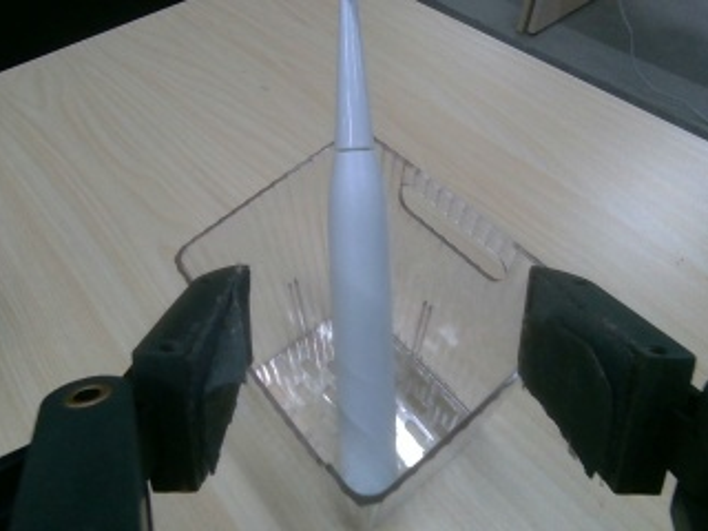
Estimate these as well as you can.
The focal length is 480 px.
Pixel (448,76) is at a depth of 41.2 centimeters.
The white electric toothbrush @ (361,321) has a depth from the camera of 19.1 centimeters.
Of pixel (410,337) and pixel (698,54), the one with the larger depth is pixel (698,54).
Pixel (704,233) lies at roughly 31.0 centimeters from the camera.
